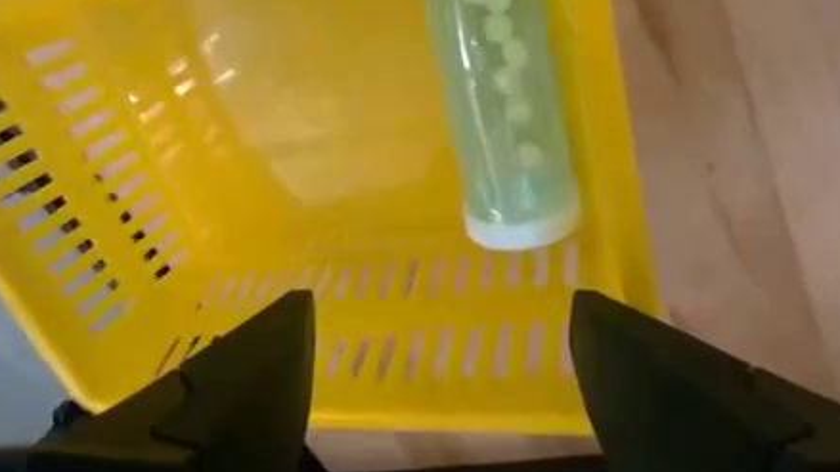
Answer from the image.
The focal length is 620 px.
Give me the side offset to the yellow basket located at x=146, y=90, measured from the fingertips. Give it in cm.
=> Left 8 cm
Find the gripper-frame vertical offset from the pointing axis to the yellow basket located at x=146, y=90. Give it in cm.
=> Up 3 cm
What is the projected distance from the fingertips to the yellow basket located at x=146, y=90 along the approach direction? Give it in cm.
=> 8 cm
